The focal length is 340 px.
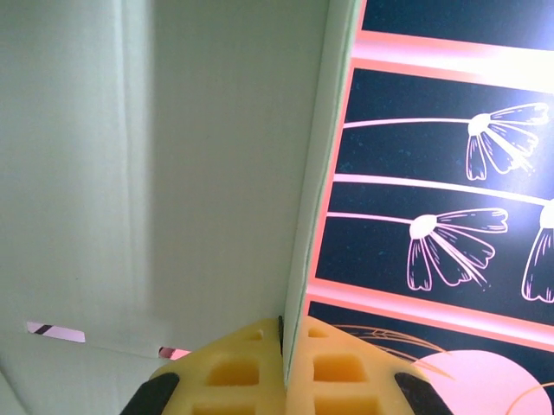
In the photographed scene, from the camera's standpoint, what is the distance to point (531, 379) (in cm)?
52.8

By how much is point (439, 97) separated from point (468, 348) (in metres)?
0.386

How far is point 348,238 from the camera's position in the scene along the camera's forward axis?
0.506 metres

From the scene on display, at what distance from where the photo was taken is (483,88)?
16.20 inches

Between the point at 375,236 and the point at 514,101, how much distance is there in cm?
24.0

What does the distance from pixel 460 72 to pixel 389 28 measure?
3.95 inches

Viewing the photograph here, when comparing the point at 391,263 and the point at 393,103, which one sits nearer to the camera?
the point at 393,103

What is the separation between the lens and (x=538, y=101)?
0.405 meters

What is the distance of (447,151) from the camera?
1.450 ft

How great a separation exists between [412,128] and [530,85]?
0.138m

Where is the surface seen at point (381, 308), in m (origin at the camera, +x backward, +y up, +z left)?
(-0.535, -0.152, -0.164)

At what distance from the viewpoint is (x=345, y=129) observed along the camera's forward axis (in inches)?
17.89

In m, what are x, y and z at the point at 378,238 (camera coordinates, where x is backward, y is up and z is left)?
(-0.497, -0.039, -0.148)

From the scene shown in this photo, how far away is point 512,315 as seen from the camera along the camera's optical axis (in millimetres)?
499

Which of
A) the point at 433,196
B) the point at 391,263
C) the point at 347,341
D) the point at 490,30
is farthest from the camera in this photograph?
the point at 391,263

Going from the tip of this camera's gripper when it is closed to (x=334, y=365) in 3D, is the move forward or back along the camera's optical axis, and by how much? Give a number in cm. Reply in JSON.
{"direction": "back", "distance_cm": 2.0}

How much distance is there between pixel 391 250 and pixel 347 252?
0.064 metres

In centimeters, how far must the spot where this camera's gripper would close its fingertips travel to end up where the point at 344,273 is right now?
44.9

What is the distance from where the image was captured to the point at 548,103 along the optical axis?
0.404 metres

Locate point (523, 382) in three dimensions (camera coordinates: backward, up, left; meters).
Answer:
(-0.532, -0.269, -0.387)

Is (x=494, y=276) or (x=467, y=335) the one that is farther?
(x=467, y=335)

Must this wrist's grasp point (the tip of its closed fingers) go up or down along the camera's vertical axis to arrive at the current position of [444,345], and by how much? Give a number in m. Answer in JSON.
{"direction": "down", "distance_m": 0.178}

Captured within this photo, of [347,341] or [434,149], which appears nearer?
[347,341]

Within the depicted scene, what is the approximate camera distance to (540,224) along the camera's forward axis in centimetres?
45.0

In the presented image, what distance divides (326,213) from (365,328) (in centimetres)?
20.8

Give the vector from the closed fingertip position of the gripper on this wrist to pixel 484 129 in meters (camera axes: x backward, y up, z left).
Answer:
(-0.333, 0.137, -0.259)

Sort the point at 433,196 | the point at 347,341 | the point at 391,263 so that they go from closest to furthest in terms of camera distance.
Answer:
the point at 347,341
the point at 433,196
the point at 391,263
